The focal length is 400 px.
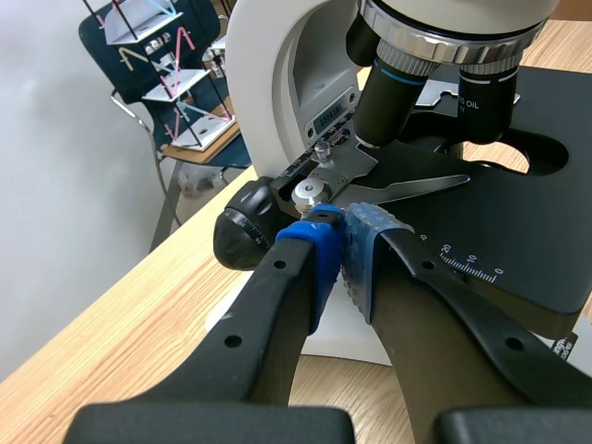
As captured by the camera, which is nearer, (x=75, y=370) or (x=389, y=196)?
(x=389, y=196)

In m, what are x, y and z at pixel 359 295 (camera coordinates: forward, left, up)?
(0.125, -0.020, -0.023)

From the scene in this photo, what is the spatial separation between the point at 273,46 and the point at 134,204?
4.452ft

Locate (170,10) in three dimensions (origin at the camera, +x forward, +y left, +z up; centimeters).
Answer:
(102.4, 32.1, 54.2)

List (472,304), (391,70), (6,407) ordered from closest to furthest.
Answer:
(472,304)
(391,70)
(6,407)

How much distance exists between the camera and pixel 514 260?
13.3 centimetres

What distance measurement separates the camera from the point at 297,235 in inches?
4.37

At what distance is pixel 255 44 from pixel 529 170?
13.5cm

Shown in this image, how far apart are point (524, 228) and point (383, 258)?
2.70 inches

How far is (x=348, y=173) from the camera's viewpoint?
182mm

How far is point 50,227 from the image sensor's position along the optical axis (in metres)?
1.135

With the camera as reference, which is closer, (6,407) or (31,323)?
(6,407)

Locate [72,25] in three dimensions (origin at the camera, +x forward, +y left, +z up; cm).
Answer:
(115.1, 63.9, 56.3)

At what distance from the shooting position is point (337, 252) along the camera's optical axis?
0.127 m

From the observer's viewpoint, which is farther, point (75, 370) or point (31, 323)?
point (31, 323)

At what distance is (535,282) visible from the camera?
0.415 ft

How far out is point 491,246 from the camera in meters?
0.139

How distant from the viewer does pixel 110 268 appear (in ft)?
4.271

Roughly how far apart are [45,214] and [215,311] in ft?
3.202

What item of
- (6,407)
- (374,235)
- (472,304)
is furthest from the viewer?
(6,407)

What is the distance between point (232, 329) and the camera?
7.4 centimetres

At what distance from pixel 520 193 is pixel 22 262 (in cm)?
122.9

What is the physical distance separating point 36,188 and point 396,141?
1.191m
